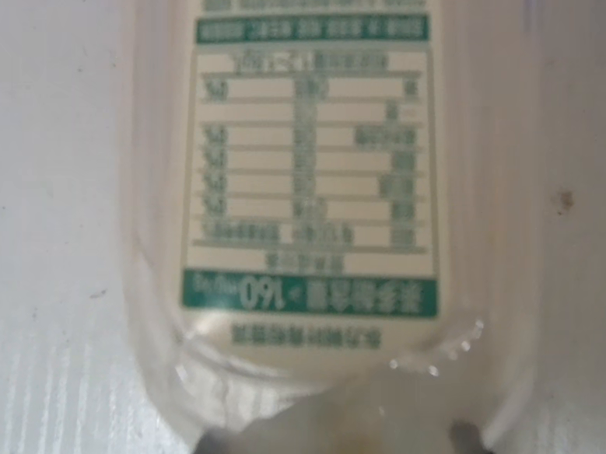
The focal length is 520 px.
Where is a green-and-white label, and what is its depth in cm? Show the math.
Location: (313, 270)
Opposite edges: (190, 40), (439, 40)
Span in the image = 439 - 190 = 249 px
True span: about 3.4 cm
Depth = focal length * true span / span in the image = 520 * 3.4 / 249 = 7.1 cm
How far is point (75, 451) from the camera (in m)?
0.130
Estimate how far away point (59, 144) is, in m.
0.133
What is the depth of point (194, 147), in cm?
7.2
